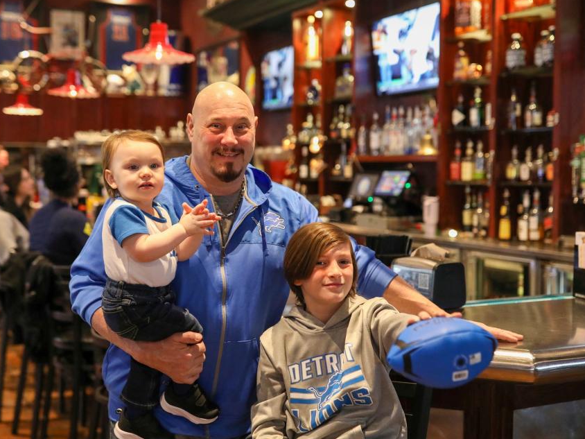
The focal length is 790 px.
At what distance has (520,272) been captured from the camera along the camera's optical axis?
4622 millimetres

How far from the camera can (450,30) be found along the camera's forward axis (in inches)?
216

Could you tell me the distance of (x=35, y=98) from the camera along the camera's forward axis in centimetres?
1020

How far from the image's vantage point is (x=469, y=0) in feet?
17.3

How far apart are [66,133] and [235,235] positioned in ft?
29.5

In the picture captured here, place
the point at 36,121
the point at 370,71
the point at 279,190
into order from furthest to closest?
1. the point at 36,121
2. the point at 370,71
3. the point at 279,190

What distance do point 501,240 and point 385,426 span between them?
3.43m

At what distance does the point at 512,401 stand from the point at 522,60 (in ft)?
10.6

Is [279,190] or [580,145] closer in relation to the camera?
[279,190]

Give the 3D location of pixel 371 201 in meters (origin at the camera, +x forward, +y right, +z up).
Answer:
(6.28, 0.63, 0.14)

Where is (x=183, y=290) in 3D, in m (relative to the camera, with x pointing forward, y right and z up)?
(1.88, -0.26, -0.17)

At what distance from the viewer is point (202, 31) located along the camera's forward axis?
10.3 metres

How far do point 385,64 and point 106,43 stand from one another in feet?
18.1

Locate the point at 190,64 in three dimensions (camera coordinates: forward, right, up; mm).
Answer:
(10803, -1401, 2142)

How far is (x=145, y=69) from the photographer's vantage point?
10.5 metres

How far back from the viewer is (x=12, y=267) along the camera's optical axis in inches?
168

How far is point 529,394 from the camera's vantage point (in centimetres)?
219

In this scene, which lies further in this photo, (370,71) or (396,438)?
(370,71)

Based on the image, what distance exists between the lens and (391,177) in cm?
625

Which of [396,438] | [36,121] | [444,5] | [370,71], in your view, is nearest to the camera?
[396,438]

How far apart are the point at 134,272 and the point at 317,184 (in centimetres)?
570

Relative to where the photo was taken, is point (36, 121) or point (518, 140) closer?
point (518, 140)

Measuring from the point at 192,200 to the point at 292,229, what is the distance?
28 cm
